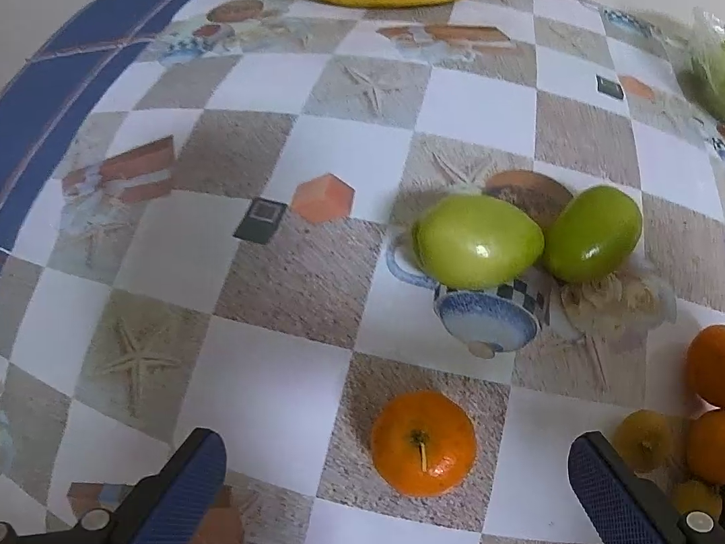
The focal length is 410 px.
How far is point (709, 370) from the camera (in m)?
0.136
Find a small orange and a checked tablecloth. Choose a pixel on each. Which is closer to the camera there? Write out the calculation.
Small orange: pixel (424, 451), depth ≈ 12.3 cm
Checked tablecloth: pixel (360, 153), depth ≈ 20.0 cm
Comparison: 12.3 < 20.0
Answer: small orange
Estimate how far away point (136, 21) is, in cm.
27.6
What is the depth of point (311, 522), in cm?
14.1
